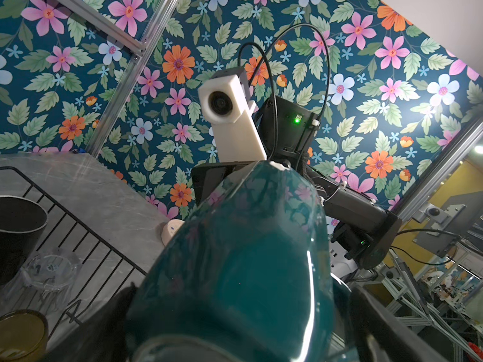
1. 44 cm forward along the gripper axis — would that still leave it short of the black mug at column 4, row 224? Reply YES or NO.
NO
2. To grab the black mug at column 4, row 224, do I steer left or right?
left
